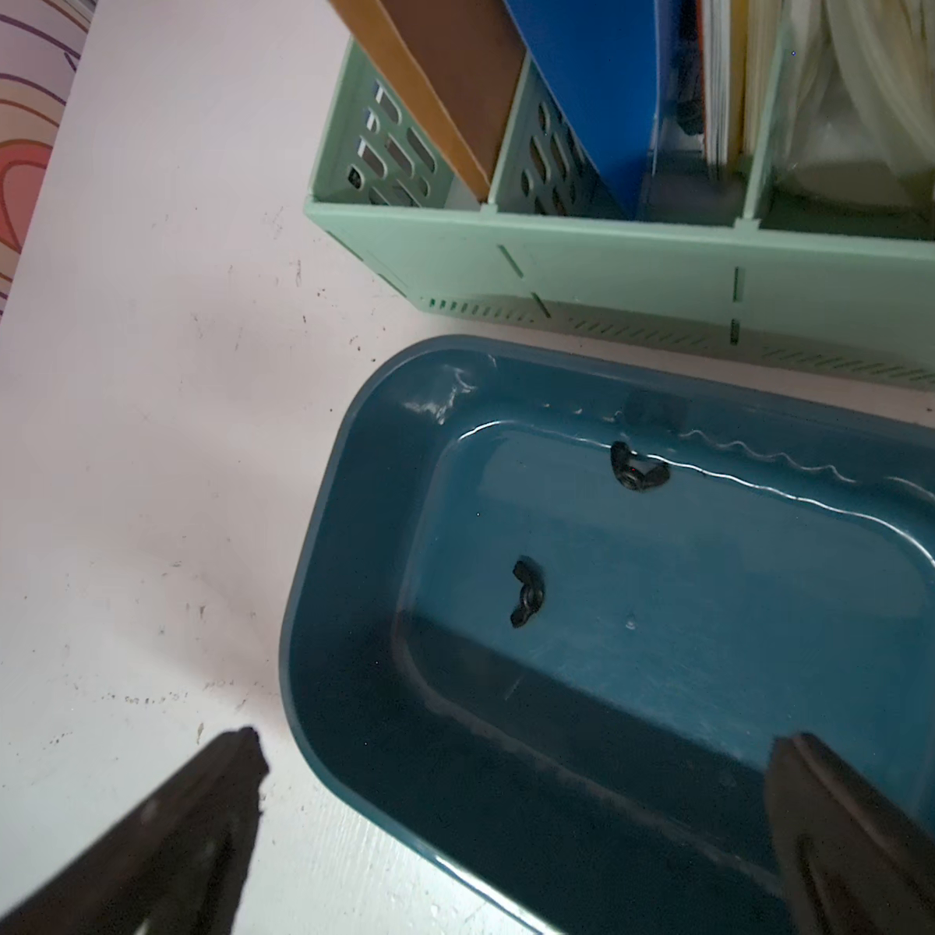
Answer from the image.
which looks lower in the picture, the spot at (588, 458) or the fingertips The fingertips are lower in the picture.
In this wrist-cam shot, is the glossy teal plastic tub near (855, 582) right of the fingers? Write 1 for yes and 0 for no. 1
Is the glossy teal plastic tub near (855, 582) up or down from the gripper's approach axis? Go down.
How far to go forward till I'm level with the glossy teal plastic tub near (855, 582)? It's 97 millimeters.
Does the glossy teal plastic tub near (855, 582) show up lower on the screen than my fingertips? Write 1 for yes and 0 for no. 0.
